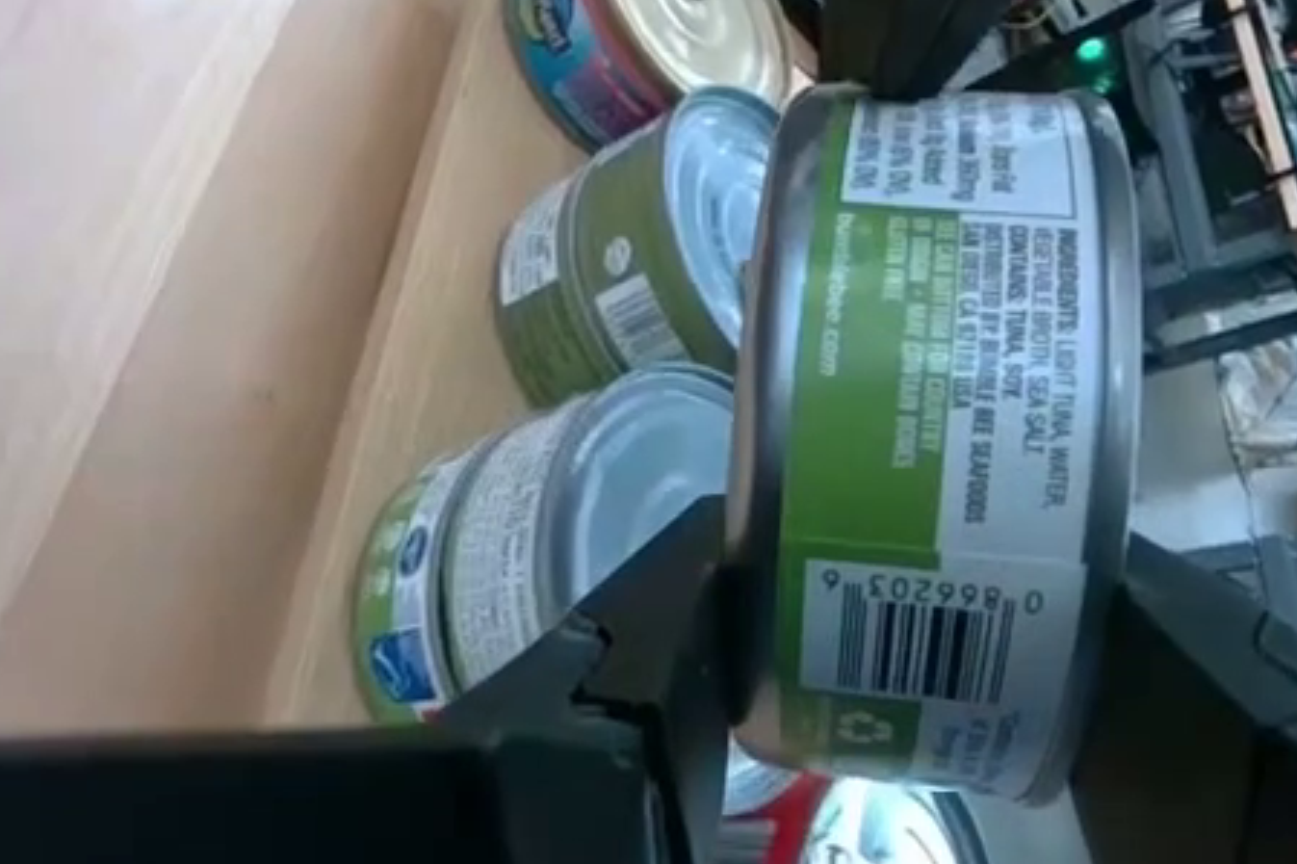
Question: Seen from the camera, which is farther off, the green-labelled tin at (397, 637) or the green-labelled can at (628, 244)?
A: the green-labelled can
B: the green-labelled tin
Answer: A

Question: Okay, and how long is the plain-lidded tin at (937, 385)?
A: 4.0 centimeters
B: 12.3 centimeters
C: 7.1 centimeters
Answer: C

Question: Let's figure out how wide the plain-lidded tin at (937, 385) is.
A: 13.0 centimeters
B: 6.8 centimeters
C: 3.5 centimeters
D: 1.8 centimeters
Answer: C

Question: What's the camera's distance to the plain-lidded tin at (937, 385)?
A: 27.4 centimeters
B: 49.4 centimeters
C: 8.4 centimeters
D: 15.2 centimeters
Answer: C

